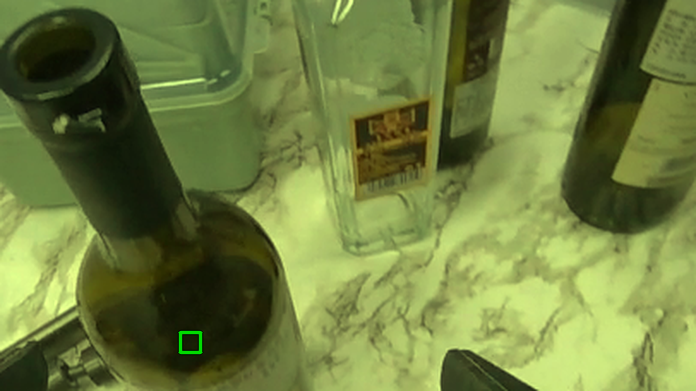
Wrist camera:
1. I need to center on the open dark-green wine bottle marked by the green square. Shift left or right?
left
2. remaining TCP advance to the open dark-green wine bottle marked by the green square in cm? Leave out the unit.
4.1
